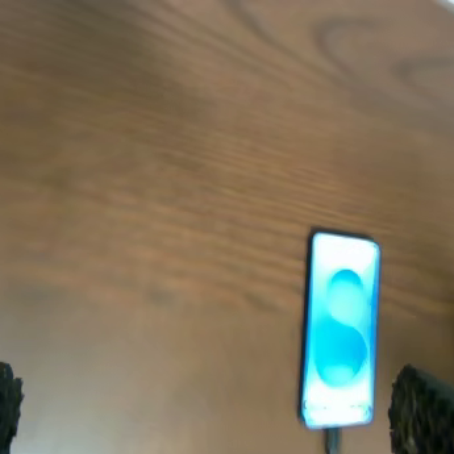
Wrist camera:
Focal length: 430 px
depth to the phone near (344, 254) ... 14 in
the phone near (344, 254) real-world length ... 6 in
